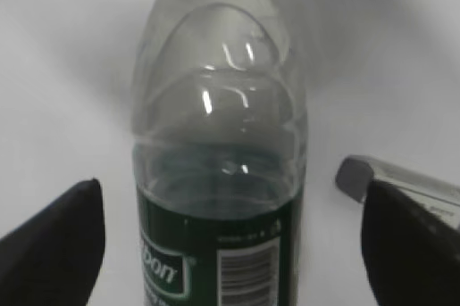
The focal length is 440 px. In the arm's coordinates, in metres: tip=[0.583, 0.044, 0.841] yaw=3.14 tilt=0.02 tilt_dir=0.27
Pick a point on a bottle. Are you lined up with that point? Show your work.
Bottle: pixel (220, 110)
Spot straight below the gripper: (232, 200)
Error right in the image ≈ -0.004 m
Error up in the image ≈ 0.027 m
Image right, in the arm's axes = (cos(yaw), sin(yaw)) = (cos(3.14), sin(3.14)) = (-1.000, 0.002)
Image up, in the arm's axes = (-sin(yaw), cos(yaw)) = (-0.002, -1.000)
Move = error right × image right + error up × image up = -0.004 × (-1.000, 0.002) + 0.027 × (-0.002, -1.000) = (0.004, -0.027) m
New position = tip + move = (0.583, 0.044) + (0.004, -0.027) = (0.587, 0.017) m
Distance to move = √(0.004² + (-0.027)²) = 0.027 m
Lined up (within 0.02 m)? 0.027 ≥ 0.02, so no
